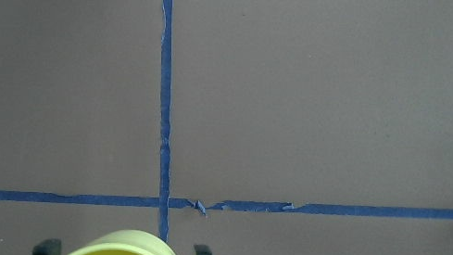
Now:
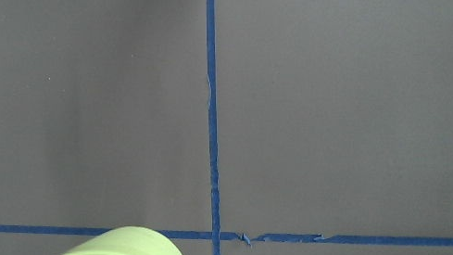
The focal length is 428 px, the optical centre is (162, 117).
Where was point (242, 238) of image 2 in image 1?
[195, 206]
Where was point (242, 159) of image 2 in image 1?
[200, 110]
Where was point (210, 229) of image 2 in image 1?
[157, 194]
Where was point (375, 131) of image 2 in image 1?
[362, 79]
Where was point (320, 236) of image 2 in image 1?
[290, 205]
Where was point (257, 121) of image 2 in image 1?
[222, 62]
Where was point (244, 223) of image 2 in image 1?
[199, 188]
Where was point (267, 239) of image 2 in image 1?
[226, 208]
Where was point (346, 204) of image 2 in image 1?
[322, 167]
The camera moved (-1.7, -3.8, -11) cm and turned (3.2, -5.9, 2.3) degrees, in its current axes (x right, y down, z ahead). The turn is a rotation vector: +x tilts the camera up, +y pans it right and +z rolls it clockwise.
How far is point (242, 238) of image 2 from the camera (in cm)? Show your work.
Same point in image 1: (195, 206)
Lens distortion: small
Without the rotation = (195, 206) rotated by (-3.2, 5.9, -2.3) degrees = (245, 230)
Shift in y = 230 - 238 = -8 px, too small to triangulate
Depth ≈ 52.3 cm
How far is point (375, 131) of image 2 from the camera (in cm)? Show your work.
Same point in image 1: (362, 79)
Lens distortion: small
Without the rotation = (362, 79) rotated by (-3.2, 5.9, -2.3) degrees = (416, 92)
Shift in x = 416 - 375 = 41 px
Pixels from centre = 416 - 162 = 254 px
Depth = (focal length × move right - pixels from centre × move ahead) / shift = (428 × (-1.7) - 254 × (-11)) / 41 = (-727.6 - (-2794)) / 41 = 2066.4 / 41 = 50.4 cm
